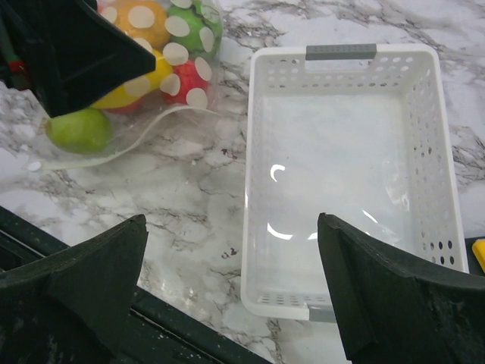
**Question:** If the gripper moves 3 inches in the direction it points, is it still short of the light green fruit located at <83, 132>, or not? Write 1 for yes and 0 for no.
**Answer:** 1

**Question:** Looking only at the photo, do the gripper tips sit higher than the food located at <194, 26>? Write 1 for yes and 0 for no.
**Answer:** 0

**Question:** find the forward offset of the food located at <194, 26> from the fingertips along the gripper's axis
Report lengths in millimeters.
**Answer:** approximately 300 millimeters

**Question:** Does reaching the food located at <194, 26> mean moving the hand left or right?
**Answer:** left

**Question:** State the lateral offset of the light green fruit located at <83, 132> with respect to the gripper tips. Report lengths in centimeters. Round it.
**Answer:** 18 centimeters to the left

